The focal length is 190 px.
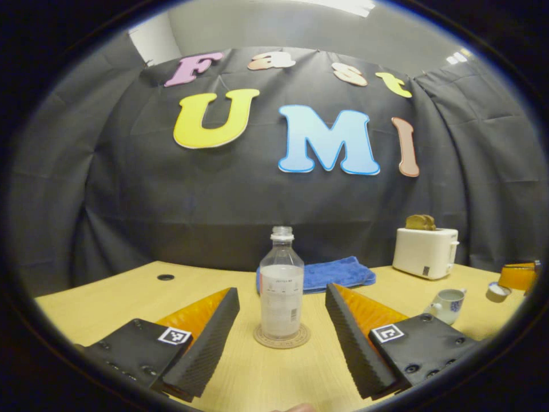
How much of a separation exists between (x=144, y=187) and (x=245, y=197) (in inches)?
15.45

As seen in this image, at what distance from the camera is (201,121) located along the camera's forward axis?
22.18 inches

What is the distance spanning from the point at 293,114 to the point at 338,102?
0.672 ft

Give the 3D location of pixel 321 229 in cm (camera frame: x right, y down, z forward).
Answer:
(14.6, 8.4, 55.6)

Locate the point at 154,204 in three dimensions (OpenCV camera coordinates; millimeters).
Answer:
(-427, -8, 548)

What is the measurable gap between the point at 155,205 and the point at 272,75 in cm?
73.9

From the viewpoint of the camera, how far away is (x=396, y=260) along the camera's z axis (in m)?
0.477

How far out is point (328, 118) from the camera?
1.829ft

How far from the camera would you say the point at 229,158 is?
1.847ft

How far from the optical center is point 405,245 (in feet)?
1.476

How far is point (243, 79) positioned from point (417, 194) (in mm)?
877

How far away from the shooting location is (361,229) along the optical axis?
54.7cm

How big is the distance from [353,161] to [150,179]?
708mm

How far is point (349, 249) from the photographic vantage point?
553 millimetres

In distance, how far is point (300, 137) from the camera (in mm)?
544

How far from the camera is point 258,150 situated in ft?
1.854

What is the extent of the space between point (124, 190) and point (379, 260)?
3.285ft

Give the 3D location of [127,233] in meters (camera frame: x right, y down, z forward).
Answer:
(-0.577, 0.116, 0.537)
